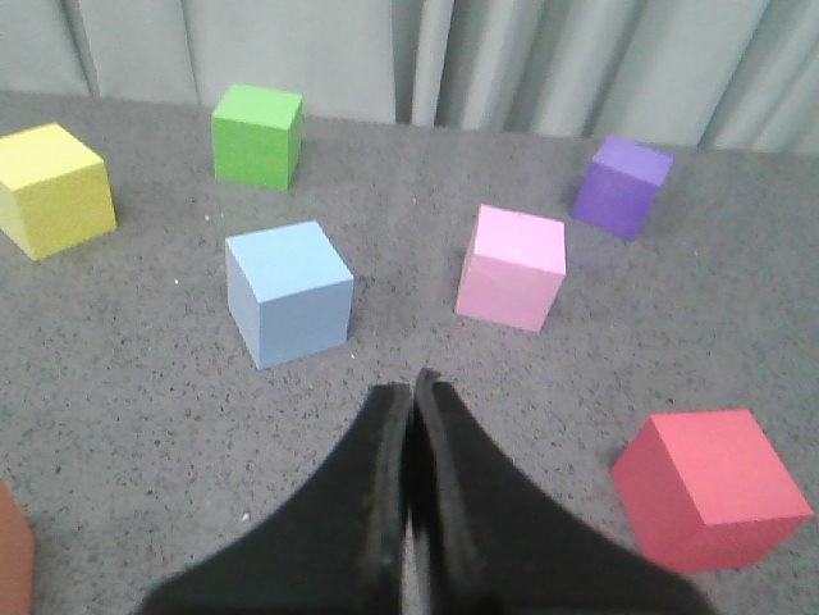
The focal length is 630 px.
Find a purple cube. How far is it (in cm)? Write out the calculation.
Pixel: (627, 173)
Edges: (603, 227), (640, 145)
Span in the image = √((640 - 603)² + (227 - 145)²) = 90 px
Physical span ≈ 7.8 cm
Depth = focal length · physical span / span in the image = 630 · 7.8 / 90 = 54.6 cm
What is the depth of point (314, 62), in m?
0.61
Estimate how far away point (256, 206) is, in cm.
50.9
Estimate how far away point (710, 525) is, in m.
0.29
